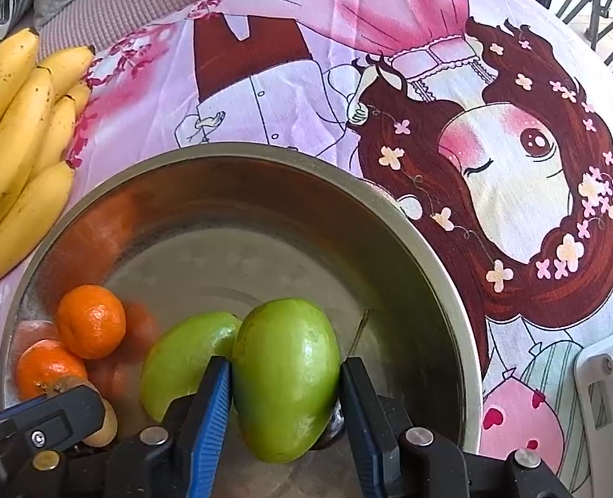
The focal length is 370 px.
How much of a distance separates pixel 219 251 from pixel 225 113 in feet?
0.295

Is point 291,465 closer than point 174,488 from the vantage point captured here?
No

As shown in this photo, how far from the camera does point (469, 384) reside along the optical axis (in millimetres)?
111

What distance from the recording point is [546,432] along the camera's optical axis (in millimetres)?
122

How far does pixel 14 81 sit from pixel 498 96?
0.944 ft

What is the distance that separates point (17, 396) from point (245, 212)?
16.2 centimetres

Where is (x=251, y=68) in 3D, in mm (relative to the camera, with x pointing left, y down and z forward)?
(34, -120, 222)

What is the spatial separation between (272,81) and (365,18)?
88 mm

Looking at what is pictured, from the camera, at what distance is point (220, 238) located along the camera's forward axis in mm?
179

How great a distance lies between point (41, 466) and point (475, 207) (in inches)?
7.29

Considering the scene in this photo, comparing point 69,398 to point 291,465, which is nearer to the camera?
point 69,398

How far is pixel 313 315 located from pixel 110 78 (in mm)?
277

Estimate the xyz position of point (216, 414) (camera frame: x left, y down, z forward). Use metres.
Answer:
(0.024, 0.044, 0.089)

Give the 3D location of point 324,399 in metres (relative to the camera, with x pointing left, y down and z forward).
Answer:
(-0.006, 0.045, 0.104)

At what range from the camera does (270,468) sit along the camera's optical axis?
139 millimetres

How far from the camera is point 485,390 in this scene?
0.434 ft

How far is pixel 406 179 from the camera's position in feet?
0.557

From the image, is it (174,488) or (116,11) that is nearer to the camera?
(174,488)

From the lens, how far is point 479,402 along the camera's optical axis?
0.108 m

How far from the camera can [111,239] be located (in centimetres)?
17.7

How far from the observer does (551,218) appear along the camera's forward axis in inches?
5.94

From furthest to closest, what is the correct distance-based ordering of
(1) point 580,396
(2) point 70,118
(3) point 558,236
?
(2) point 70,118 → (3) point 558,236 → (1) point 580,396

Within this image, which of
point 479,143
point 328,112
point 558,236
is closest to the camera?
point 558,236
